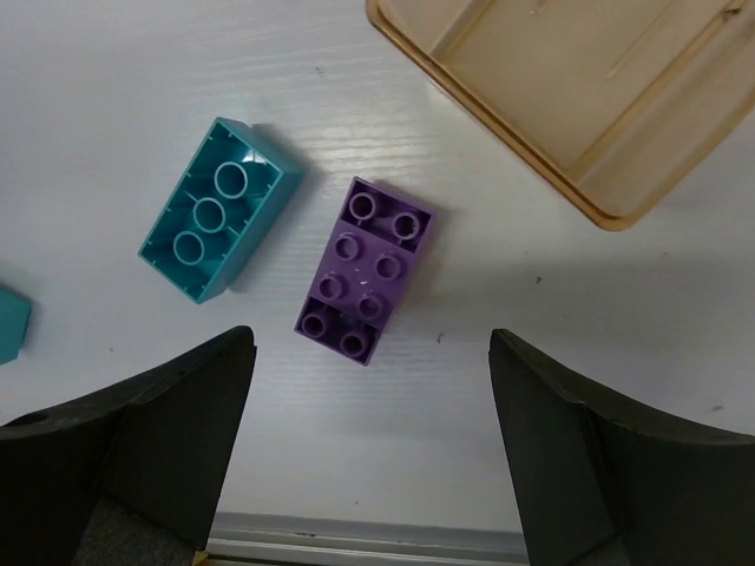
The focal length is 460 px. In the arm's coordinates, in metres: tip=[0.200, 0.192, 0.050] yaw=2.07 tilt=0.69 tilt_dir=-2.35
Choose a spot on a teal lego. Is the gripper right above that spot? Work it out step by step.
Teal lego: pixel (221, 209)
Where the gripper would land: (385, 320)
Offset right in the picture ~ -0.060 m
Offset up in the picture ~ 0.040 m
Picture right, in the arm's axes = (cos(yaw), sin(yaw)) = (cos(2.07), sin(2.07)) = (-0.479, 0.878)
Picture up, in the arm's axes = (-sin(yaw), cos(yaw)) = (-0.878, -0.479)
Move = offset right * picture right + offset up * picture up = -0.060 * (-0.479, 0.878) + 0.040 * (-0.878, -0.479) = (-0.006, -0.072) m
New position = tip + move = (0.200, 0.192) + (-0.006, -0.072) = (0.194, 0.120) m
Distance to move = sqrt((-0.006)**2 + (-0.072)**2) = 0.072 m
Lined up (within 0.02 m)? 0.072 >= 0.02, so no
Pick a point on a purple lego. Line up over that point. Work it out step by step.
Purple lego: pixel (367, 271)
Where the gripper would land: (385, 320)
Offset right in the picture ~ -0.007 m
Offset up in the picture ~ 0.018 m
Picture right, in the arm's axes = (cos(yaw), sin(yaw)) = (cos(2.07), sin(2.07)) = (-0.479, 0.878)
Picture up, in the arm's axes = (-sin(yaw), cos(yaw)) = (-0.878, -0.479)
Move = offset right * picture right + offset up * picture up = -0.007 * (-0.479, 0.878) + 0.018 * (-0.878, -0.479) = (-0.012, -0.015) m
New position = tip + move = (0.200, 0.192) + (-0.012, -0.015) = (0.188, 0.177) m
Distance to move = sqrt((-0.012)**2 + (-0.015)**2) = 0.019 m
Lined up to begin with (within 0.02 m)? 0.019 < 0.02, so yes
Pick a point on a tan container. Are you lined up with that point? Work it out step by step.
Tan container: pixel (566, 83)
Where the gripper would land: (385, 320)
Offset right in the picture ~ 0.058 m
Offset up in the picture ~ 0.083 m
Picture right, in the arm's axes = (cos(yaw), sin(yaw)) = (cos(2.07), sin(2.07)) = (-0.479, 0.878)
Picture up, in the arm's axes = (-sin(yaw), cos(yaw)) = (-0.878, -0.479)
Move = offset right * picture right + offset up * picture up = 0.058 * (-0.479, 0.878) + 0.083 * (-0.878, -0.479) = (-0.101, 0.011) m
New position = tip + move = (0.200, 0.192) + (-0.101, 0.011) = (0.099, 0.203) m
Distance to move = sqrt((-0.101)**2 + 0.011**2) = 0.102 m
Lined up (within 0.02 m)? 0.102 >= 0.02, so no
